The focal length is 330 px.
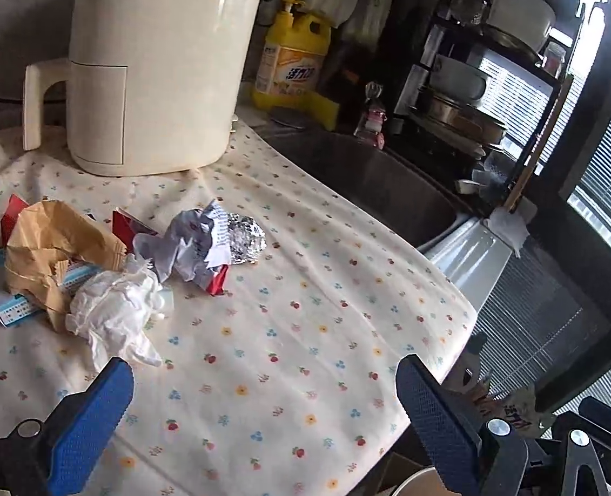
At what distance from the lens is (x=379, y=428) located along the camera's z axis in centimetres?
21.2

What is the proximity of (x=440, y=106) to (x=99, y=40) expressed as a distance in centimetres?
61.5

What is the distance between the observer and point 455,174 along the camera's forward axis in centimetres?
63.7

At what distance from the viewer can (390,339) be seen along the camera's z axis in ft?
0.92

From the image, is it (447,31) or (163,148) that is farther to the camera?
(447,31)

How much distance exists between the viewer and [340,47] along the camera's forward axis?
0.67 m

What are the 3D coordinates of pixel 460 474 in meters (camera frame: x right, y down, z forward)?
(0.042, 0.056, 0.064)

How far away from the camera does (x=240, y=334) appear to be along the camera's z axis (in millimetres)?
236

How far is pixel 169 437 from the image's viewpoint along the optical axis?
161 mm

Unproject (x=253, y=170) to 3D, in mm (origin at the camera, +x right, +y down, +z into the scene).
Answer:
(-65, -100, 415)

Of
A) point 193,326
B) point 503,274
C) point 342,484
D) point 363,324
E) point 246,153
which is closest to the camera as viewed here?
point 342,484

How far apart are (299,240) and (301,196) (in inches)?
3.04

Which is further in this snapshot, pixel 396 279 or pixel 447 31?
pixel 447 31

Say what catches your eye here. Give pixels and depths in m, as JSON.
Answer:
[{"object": "cream air fryer", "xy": [155, 62], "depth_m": 0.259}, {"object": "flowered cloth", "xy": [263, 364], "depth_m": 0.224}, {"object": "foil ball", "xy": [247, 240], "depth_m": 0.278}]

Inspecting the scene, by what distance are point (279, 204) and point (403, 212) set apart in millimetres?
375

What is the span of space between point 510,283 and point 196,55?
35.58 inches

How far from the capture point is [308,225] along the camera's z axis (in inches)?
14.25

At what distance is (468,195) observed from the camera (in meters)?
0.60
